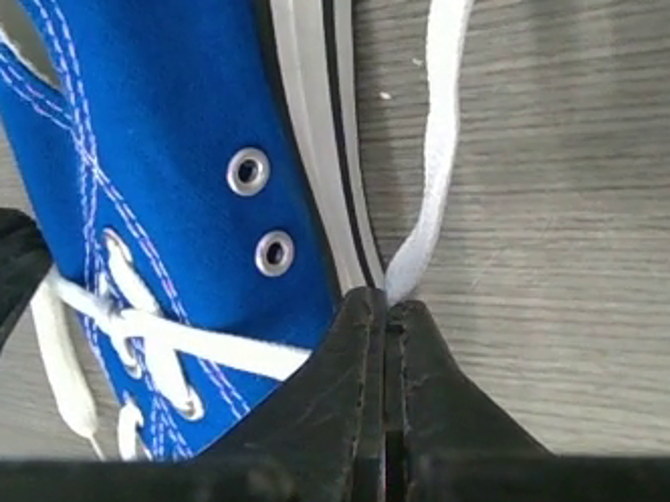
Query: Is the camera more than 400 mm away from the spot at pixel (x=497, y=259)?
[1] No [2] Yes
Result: 1
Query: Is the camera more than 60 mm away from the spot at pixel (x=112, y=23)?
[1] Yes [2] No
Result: 1
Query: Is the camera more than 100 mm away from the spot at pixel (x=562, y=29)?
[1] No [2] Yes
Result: 2
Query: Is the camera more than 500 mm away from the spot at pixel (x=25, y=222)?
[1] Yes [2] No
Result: 2
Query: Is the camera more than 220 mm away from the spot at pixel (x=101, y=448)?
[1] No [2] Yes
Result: 2
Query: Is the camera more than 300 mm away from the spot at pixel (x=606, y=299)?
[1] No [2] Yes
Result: 1
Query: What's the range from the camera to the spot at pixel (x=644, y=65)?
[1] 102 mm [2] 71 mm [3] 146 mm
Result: 3
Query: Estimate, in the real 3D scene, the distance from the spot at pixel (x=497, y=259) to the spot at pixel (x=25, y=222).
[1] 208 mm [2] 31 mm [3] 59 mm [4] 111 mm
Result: 4
